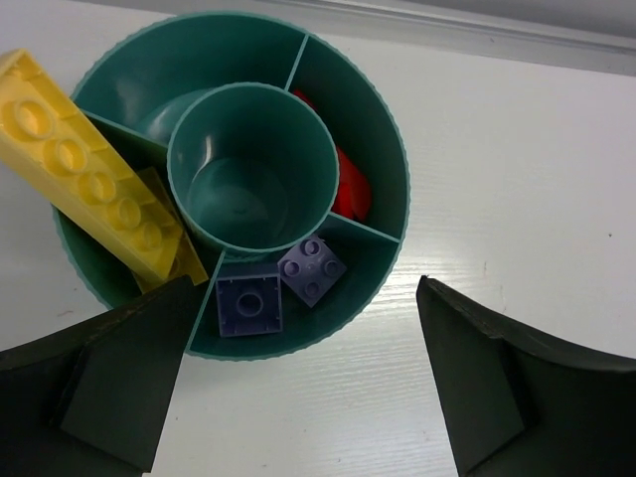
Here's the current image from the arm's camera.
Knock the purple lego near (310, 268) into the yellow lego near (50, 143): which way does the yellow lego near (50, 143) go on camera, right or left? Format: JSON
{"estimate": "left"}

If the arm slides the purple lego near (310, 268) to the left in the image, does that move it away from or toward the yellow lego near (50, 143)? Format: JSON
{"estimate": "toward"}

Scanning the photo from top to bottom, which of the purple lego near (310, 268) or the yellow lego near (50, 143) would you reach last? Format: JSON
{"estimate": "the purple lego"}

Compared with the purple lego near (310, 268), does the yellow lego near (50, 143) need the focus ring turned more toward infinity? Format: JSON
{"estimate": "no"}

